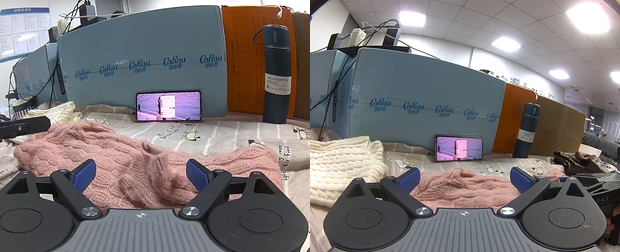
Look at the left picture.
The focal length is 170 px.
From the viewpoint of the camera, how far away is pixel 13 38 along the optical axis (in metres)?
1.465

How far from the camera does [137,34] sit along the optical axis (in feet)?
1.201

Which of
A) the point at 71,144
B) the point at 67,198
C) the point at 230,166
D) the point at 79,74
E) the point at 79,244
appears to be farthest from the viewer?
the point at 79,74

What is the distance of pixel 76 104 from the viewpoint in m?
0.480

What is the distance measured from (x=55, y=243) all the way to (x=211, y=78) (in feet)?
1.311

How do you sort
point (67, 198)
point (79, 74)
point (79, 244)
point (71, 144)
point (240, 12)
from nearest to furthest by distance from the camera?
point (79, 244)
point (67, 198)
point (71, 144)
point (240, 12)
point (79, 74)

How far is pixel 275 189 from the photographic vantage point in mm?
68

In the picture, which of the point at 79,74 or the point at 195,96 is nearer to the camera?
the point at 195,96

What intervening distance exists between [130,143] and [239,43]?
358 millimetres

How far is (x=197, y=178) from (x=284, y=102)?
314 millimetres

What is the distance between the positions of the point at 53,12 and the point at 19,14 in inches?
25.03

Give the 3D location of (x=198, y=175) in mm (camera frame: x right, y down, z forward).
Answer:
(29, 33, 108)

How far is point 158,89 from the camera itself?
1.344 ft

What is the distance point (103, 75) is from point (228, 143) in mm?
347

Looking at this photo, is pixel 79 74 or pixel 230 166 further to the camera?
pixel 79 74

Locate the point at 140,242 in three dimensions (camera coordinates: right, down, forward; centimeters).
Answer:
(-0.4, 3.5, 4.3)

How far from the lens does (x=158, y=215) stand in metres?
0.057

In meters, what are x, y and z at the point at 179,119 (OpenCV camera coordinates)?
(0.057, -0.016, 0.398)

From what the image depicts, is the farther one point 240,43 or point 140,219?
point 240,43

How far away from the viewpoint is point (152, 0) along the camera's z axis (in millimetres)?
3320

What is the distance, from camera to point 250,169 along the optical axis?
0.458 ft

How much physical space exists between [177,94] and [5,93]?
2.282 metres

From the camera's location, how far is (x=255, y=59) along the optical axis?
0.348 m
